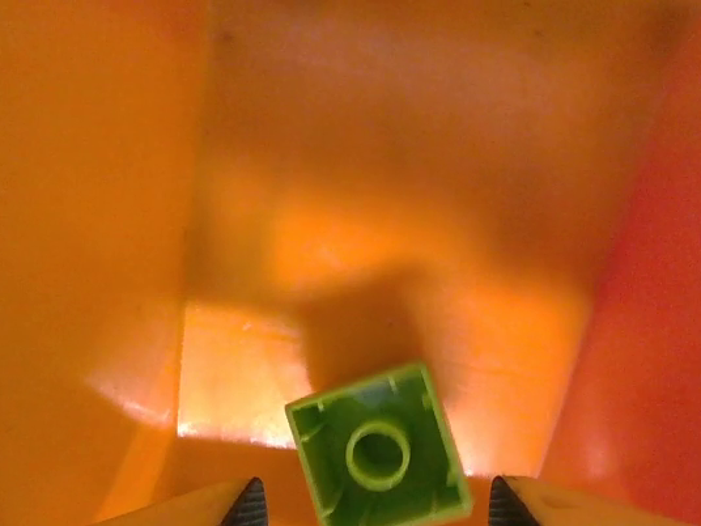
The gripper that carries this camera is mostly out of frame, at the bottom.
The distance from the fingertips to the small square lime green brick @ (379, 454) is 26 mm.
